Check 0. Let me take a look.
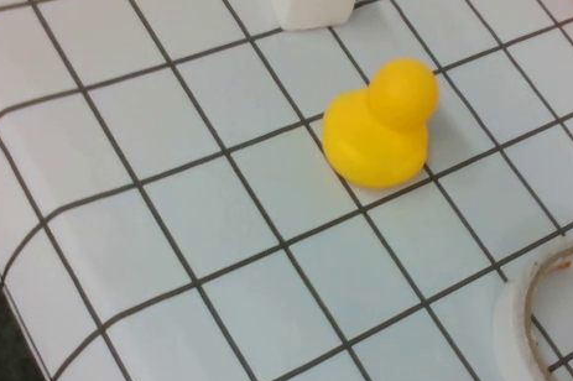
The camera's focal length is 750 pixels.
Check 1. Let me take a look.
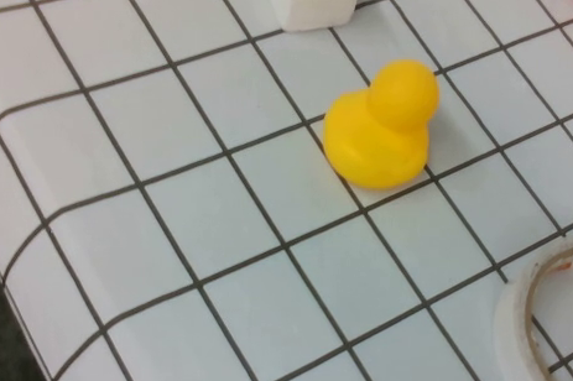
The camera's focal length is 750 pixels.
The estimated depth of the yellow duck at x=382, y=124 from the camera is 31 centimetres.
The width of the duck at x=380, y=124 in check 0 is 4 centimetres.
